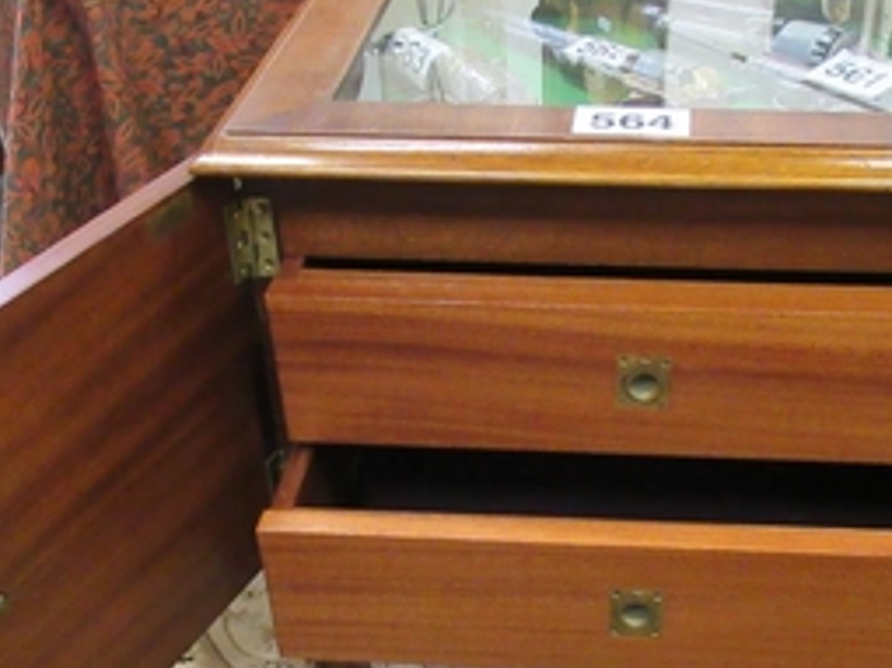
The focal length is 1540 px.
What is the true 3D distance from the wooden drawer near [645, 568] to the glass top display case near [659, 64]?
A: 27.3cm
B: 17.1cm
A

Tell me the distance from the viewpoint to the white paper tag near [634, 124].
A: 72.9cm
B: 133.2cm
A

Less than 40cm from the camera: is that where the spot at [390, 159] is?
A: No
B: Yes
A

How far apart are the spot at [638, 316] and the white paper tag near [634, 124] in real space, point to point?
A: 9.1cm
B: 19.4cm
A

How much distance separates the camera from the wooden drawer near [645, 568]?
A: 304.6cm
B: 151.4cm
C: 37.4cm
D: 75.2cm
D

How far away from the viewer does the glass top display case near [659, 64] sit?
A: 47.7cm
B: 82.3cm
B

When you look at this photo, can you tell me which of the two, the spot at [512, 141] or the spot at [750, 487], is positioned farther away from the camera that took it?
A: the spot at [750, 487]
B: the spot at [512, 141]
A

